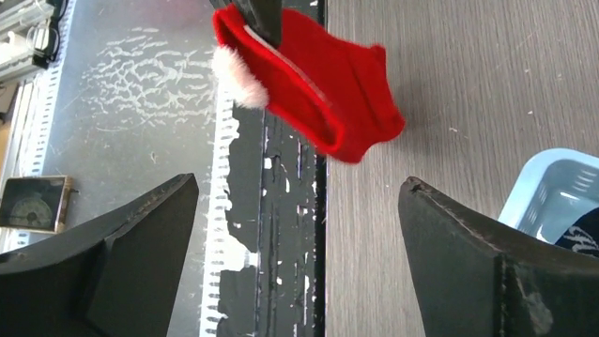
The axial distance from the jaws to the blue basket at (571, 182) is 0.057 m.
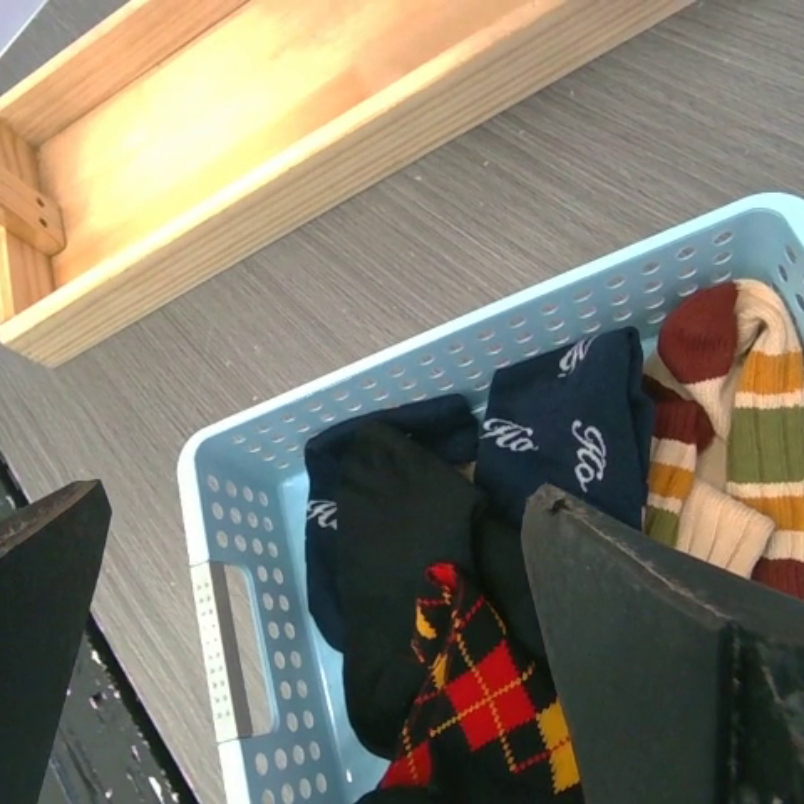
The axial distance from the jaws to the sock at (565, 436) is 0.120 m.
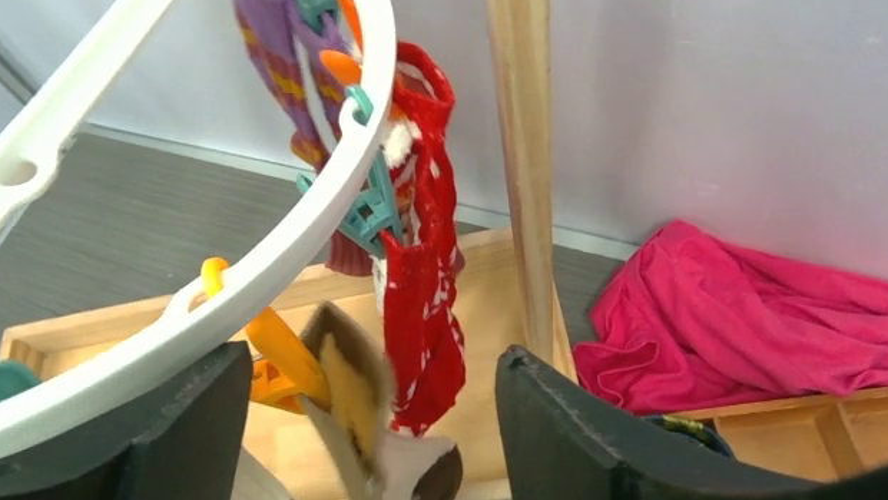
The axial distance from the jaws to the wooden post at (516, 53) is 0.117 m.
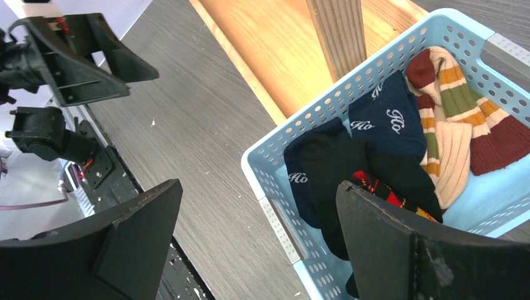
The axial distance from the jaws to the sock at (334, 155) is 0.132 m.
